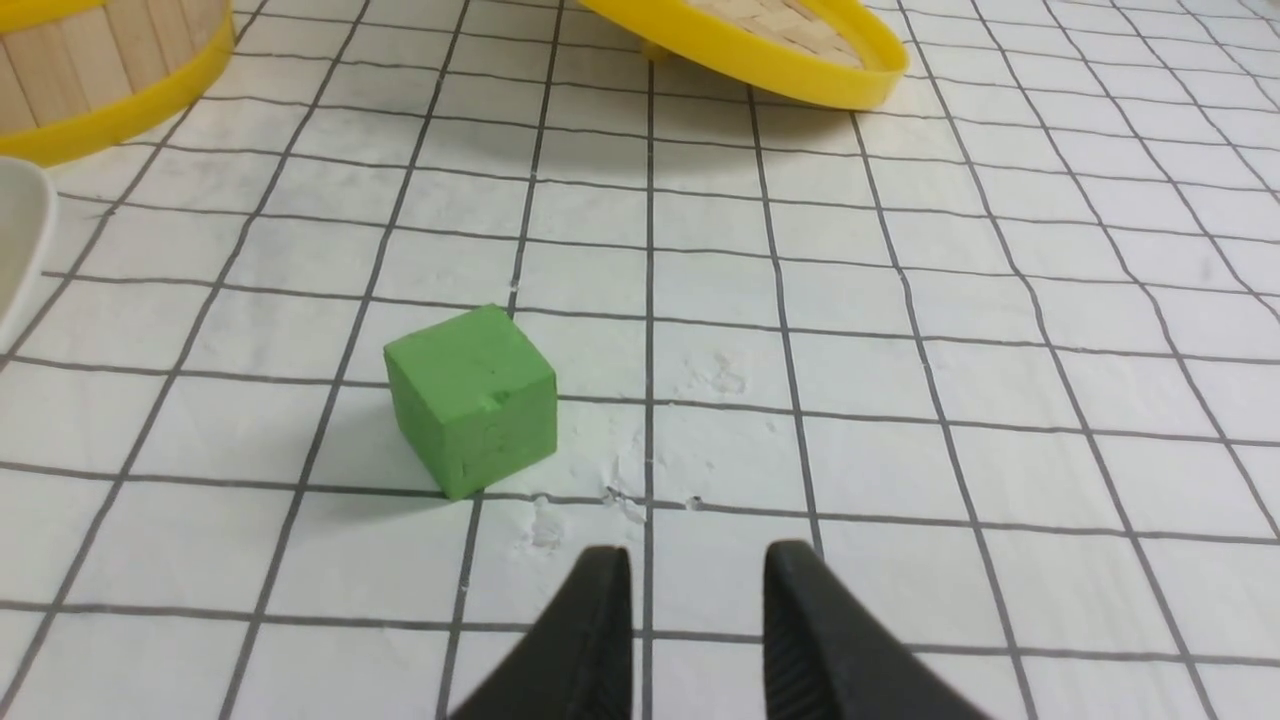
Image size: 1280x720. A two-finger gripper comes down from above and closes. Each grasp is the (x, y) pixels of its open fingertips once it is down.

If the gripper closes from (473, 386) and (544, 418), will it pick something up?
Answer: No

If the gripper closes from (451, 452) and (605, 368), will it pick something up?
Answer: No

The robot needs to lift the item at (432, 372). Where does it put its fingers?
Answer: [[365, 359], [617, 475]]

